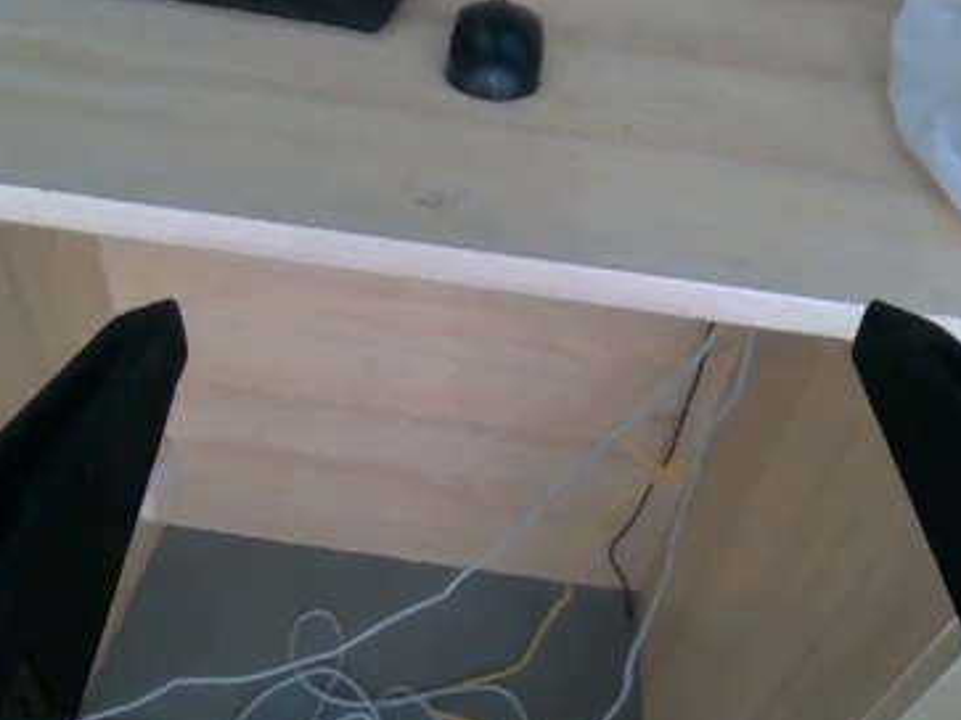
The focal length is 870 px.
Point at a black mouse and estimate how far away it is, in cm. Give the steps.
Pixel: (496, 56)
Endpoints: (451, 50), (541, 50)
Size in pixels = 541 − 451 = 90 px
Physical size ≈ 4.6 cm
Depth = focal length × physical size ÷ size in pixels = 870 × 4.6 ÷ 90 = 44.5 cm
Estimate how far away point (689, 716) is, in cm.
95.7
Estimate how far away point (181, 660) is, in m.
1.137
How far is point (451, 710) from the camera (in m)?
1.119
